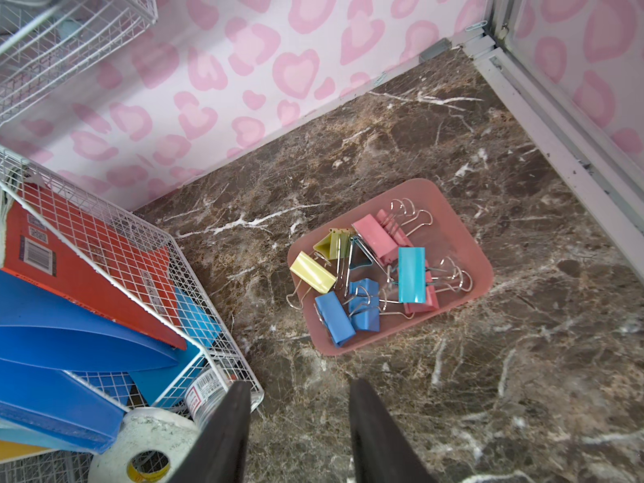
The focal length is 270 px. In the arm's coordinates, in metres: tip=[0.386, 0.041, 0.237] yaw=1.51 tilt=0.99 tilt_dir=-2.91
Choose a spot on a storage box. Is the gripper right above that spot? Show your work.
Storage box: at (468, 267)
Where the gripper would land: (382, 391)
Error right in the picture ≈ 0.101 m
Error up in the picture ≈ 0.106 m
Picture right, in the arm's axes = (cos(yaw), sin(yaw)) = (cos(1.51), sin(1.51)) = (0.061, 0.998)
Picture up, in the arm's axes = (-sin(yaw), cos(yaw)) = (-0.998, 0.061)
Move = error right × picture right + error up × picture up = 0.101 × (0.061, 0.998) + 0.106 × (-0.998, 0.061) = (-0.100, 0.107) m
New position = tip + move = (0.386, 0.041) + (-0.100, 0.107) = (0.286, 0.148) m
Distance to move = √((-0.100)² + 0.107²) = 0.146 m
Lined up (within 0.02 m)? 0.146 ≥ 0.02, so no
